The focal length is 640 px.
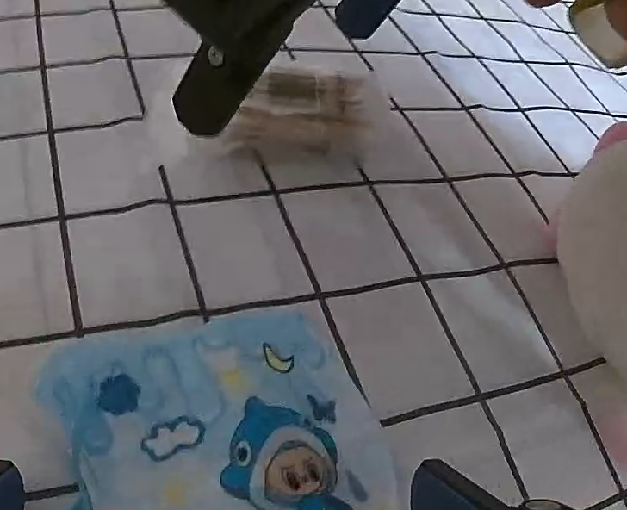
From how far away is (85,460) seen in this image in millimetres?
141

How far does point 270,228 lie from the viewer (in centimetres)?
22.1

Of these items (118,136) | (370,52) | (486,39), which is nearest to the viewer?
(118,136)

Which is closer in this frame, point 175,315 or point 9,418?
point 9,418

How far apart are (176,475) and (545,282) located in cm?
15.9

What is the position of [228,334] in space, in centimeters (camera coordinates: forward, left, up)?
(17.0, 2.2, -2.1)

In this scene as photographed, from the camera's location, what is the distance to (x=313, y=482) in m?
0.15

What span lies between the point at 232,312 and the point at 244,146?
0.07 metres

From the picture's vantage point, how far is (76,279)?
0.19 meters

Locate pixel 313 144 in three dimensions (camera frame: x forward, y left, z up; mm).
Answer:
(238, 0, 41)

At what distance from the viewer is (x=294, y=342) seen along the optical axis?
0.592 ft

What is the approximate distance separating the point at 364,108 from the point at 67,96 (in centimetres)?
11.9

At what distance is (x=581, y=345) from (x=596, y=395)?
2.1 centimetres

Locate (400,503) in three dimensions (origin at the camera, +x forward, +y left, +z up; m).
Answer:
(0.163, -0.025, -0.066)

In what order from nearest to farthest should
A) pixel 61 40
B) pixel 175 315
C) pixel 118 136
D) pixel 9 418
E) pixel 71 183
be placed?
pixel 9 418 < pixel 175 315 < pixel 71 183 < pixel 118 136 < pixel 61 40

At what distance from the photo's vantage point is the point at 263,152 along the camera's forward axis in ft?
0.80

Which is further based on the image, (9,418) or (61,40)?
(61,40)

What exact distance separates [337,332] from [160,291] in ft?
0.18

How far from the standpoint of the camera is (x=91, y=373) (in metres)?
0.15

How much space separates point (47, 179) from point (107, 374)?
0.303ft

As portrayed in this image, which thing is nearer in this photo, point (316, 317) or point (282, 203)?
point (316, 317)

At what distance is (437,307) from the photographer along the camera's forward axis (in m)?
0.21

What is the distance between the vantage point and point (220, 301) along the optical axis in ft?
0.64
